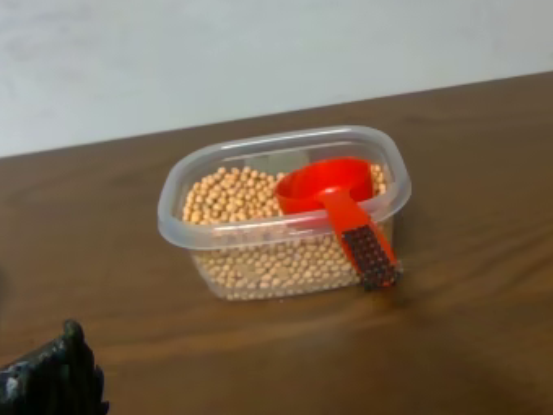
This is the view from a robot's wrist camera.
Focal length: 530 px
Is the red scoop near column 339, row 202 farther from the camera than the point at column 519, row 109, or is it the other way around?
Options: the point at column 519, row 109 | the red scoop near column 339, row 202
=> the point at column 519, row 109
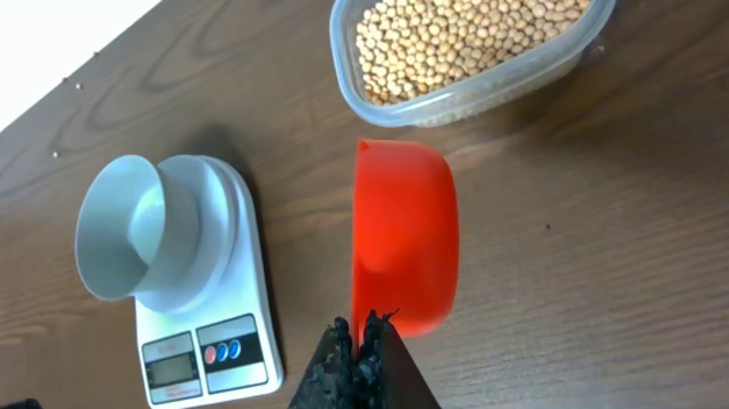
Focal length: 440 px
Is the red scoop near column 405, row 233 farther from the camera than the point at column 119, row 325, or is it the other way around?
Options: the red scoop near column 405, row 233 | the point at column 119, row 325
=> the point at column 119, row 325
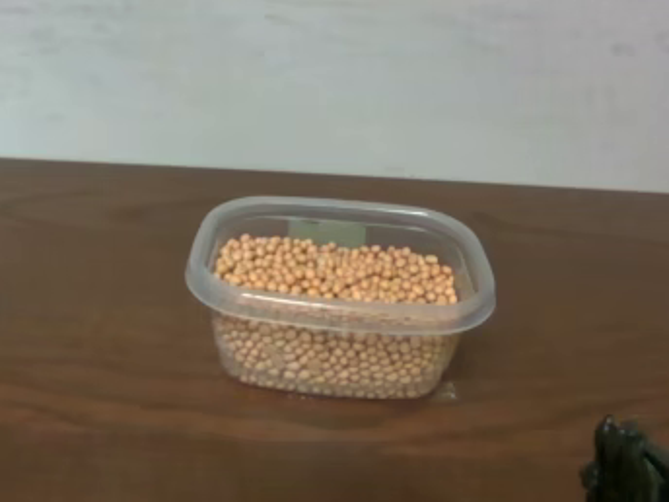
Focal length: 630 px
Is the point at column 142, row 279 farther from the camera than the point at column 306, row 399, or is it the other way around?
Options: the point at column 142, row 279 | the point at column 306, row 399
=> the point at column 142, row 279
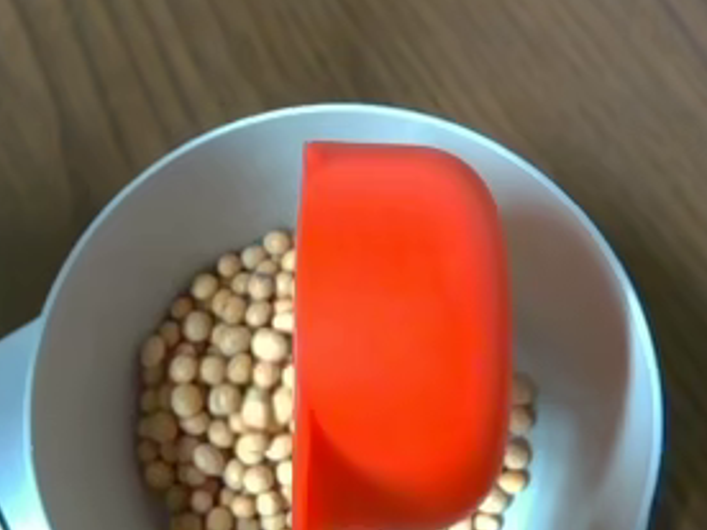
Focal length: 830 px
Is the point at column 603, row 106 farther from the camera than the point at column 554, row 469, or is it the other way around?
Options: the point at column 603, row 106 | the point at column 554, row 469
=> the point at column 603, row 106
